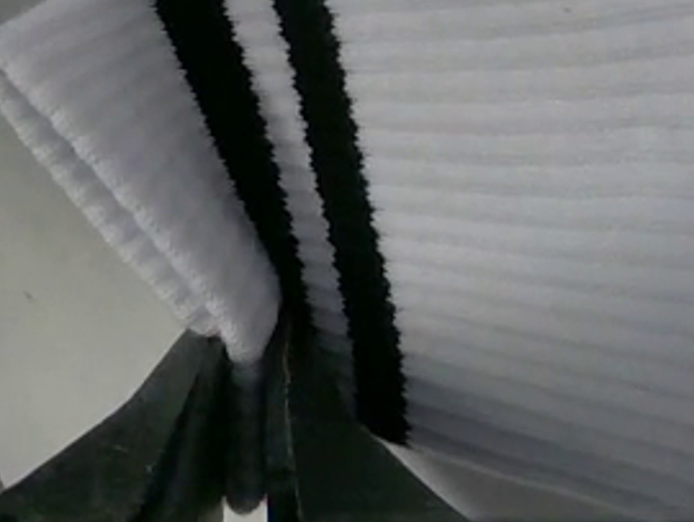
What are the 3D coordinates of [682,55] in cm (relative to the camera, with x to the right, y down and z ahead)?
(3.1, -1.9, 9.3)

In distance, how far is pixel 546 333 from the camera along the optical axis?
0.114m

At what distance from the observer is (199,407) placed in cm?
10.5

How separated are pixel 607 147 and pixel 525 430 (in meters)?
0.038

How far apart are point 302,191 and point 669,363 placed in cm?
5.0

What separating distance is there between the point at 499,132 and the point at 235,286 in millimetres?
42

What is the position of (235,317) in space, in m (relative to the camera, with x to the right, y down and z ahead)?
(-0.014, 0.007, 0.130)

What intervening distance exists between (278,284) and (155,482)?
56 mm

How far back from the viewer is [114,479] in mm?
85

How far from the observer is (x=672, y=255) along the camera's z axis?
10.1cm

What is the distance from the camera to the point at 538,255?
110 millimetres

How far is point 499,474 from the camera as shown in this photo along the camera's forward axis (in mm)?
128

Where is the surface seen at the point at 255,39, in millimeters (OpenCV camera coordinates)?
(-12, -28, 127)

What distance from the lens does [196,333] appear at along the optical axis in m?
0.131

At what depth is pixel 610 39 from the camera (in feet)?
0.318

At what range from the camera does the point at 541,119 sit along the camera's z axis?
0.345ft

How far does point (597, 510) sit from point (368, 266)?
1.56 inches
